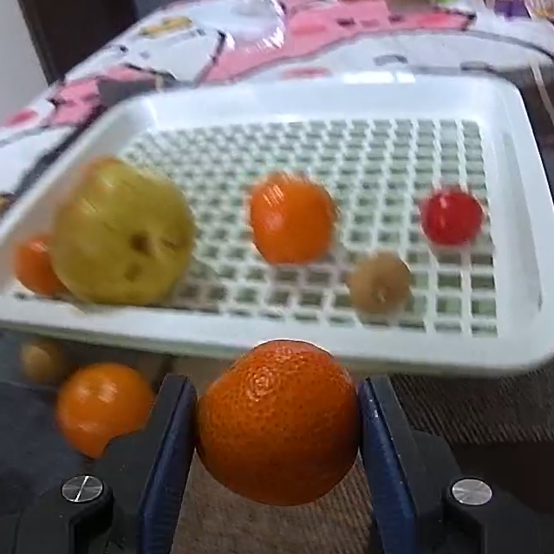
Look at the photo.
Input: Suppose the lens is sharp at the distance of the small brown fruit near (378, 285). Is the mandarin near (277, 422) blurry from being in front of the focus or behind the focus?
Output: in front of the focus
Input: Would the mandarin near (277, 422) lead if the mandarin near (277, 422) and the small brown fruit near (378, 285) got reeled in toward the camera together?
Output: yes
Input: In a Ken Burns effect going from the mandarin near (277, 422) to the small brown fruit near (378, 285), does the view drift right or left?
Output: right
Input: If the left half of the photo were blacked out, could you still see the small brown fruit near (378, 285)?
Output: yes
